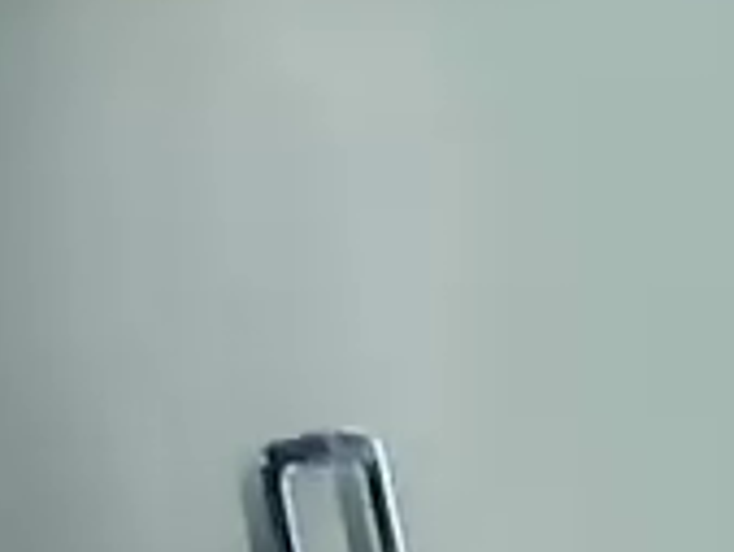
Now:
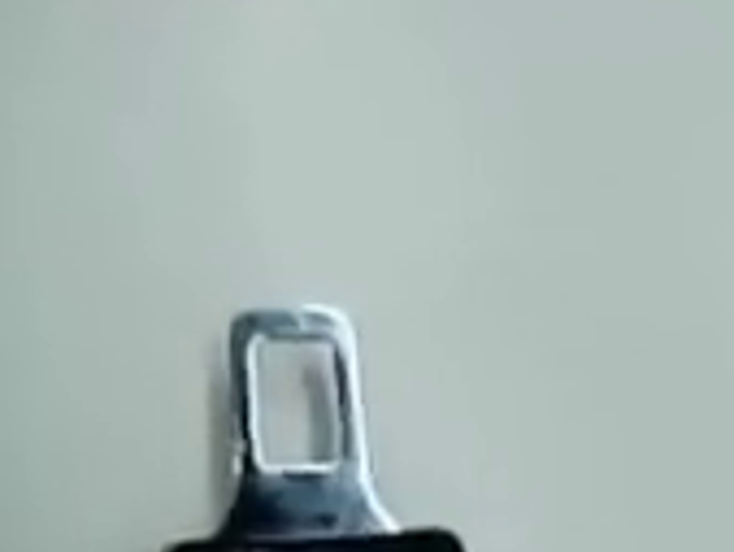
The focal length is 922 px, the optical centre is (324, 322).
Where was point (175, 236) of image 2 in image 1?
[187, 289]
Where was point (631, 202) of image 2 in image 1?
[645, 256]
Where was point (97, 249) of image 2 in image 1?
[110, 300]
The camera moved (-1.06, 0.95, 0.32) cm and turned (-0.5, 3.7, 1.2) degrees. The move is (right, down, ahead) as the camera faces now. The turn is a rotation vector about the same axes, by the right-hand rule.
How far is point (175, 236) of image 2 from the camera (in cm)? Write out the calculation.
Same point in image 1: (187, 289)
Lens distortion: small
With the camera's turn undone = (187, 289) rotated by (0.5, -3.7, -1.2) degrees = (125, 284)
Parallax in x = 125 − 175 = -50 px
Pixels from centre = 125 − 324 = -199 px
Depth = (focal length × move right − pixels from centre × move ahead) ÷ parallax = (922 × (-1.06) − (-199) × 0.32) ÷ (-50) = (-977.32 − (-63.68)) ÷ (-50) = -913.64 ÷ (-50) = 18.3 cm
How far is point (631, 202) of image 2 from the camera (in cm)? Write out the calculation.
Same point in image 1: (645, 256)
Lens distortion: too large to triangulate
Estimated depth ≈ 20.1 cm
